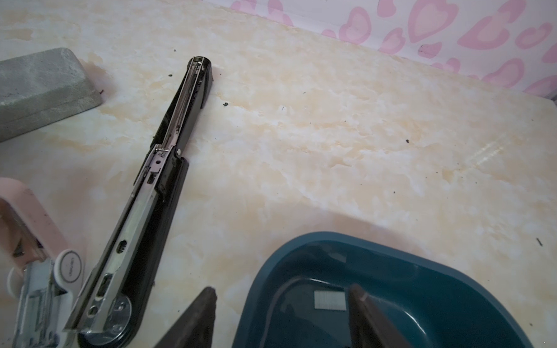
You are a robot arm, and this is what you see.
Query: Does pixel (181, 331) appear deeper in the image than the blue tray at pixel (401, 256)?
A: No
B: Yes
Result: A
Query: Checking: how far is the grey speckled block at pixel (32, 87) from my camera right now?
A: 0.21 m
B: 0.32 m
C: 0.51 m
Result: A
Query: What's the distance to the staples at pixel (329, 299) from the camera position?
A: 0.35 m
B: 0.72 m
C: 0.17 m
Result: C
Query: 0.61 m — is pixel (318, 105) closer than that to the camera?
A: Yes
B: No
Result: A
